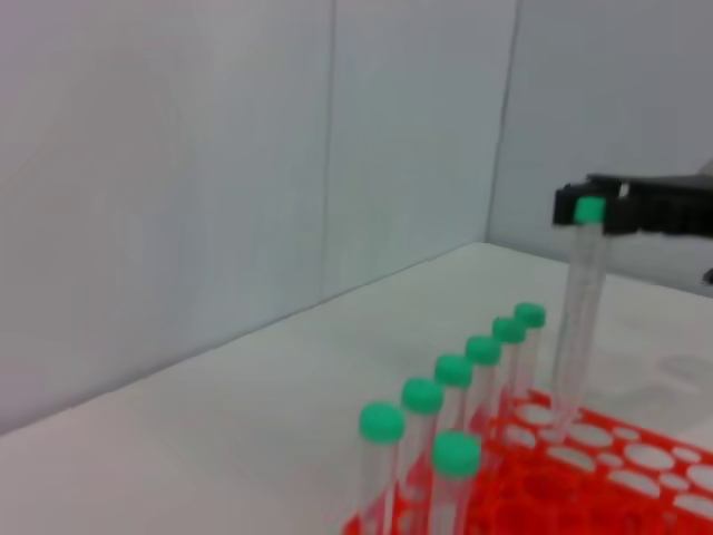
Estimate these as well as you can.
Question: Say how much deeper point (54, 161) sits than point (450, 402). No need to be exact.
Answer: 0.09 meters

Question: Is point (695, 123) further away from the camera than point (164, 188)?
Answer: yes

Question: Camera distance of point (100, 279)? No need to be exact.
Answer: 0.52 meters

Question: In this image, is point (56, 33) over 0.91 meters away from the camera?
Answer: no

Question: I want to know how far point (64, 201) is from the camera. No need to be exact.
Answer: 0.48 meters

